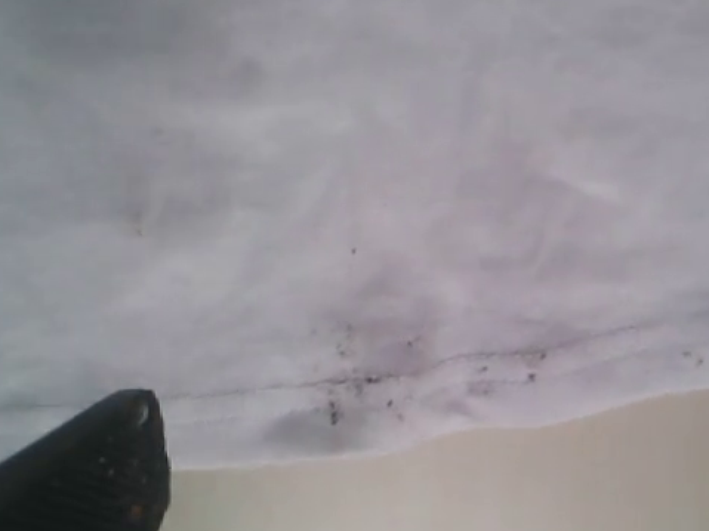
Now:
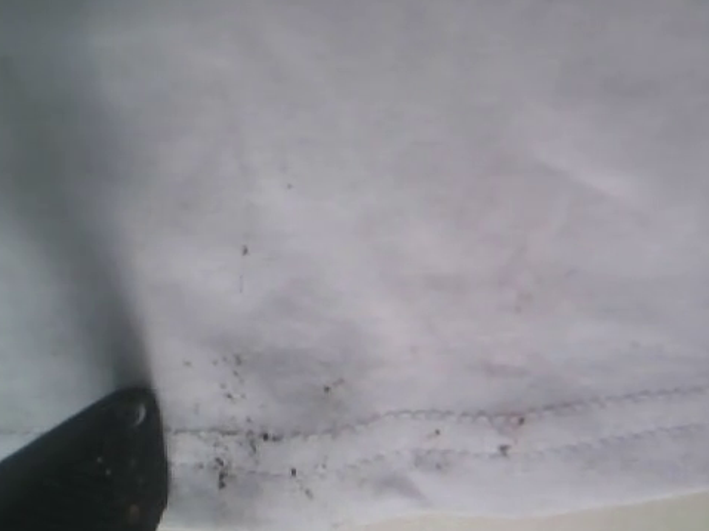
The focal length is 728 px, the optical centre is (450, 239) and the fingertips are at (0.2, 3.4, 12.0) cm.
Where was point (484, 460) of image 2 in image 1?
[518, 385]
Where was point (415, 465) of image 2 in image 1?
[469, 392]
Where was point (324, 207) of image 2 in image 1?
[406, 218]
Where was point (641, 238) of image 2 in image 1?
[620, 225]
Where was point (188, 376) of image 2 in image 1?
[313, 342]
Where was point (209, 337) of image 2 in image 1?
[328, 313]
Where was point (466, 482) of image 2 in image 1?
[506, 402]
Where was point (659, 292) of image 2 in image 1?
[633, 260]
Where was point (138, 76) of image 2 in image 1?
[279, 137]
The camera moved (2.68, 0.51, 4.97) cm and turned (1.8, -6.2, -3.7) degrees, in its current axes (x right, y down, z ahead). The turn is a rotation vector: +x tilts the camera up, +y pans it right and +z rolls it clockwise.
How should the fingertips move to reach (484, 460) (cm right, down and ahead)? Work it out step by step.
In image 1: (518, 385)
Lens distortion: small
Without the rotation = (518, 385) rotated by (-1.8, 6.2, 3.7) degrees = (589, 418)
Disparity in x = 589 − 484 = 105 px
Pixels from centre = 589 − 450 = 139 px
Depth = (focal length × move right − pixels from centre × move ahead) ÷ disparity = (728 × 2.68 − 139 × 4.97) ÷ 105 = (1951.04 − 690.83) ÷ 105 = 1260.21 ÷ 105 = 12.0 cm
Right of the camera = (x − centre x) × depth ÷ focal length = (484 − 450) × 12.0 ÷ 728 = 0.6 cm
Down from the camera = (y − centre y) × depth ÷ focal length = (460 − 239) × 12.0 ÷ 728 = 3.6 cm
Offset = (right, down, depth) − fingertips = (0.6, 3.6, 12.0) − (0.2, 3.4, 12.0) = (0.4, 0.2, 0.0) cm
Would the fingertips close on that exact spot? yes
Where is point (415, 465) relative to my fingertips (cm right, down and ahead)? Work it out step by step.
In image 1: (469, 392)
Lens distortion: small
Without the rotation = (469, 392) rotated by (-1.8, 6.2, 3.7) degrees = (538, 421)
Disparity in x = 538 − 415 = 123 px
Pixels from centre = 538 − 450 = 88 px
Depth = (focal length × move right − pixels from centre × move ahead) ÷ disparity = (728 × 2.68 − 88 × 4.97) ÷ 123 = (1951.04 − 437.36) ÷ 123 = 1513.68 ÷ 123 = 12.3 cm
Right of the camera = (x − centre x) × depth ÷ focal length = (415 − 450) × 12.3 ÷ 728 = -0.6 cm
Down from the camera = (y − centre y) × depth ÷ focal length = (465 − 239) × 12.3 ÷ 728 = 3.8 cm
Offset = (right, down, depth) − fingertips = (-0.6, 3.8, 12.3) − (0.2, 3.4, 12.0) = (-0.8, 0.4, 0.3) cm
Would the fingertips close on that exact spot? yes
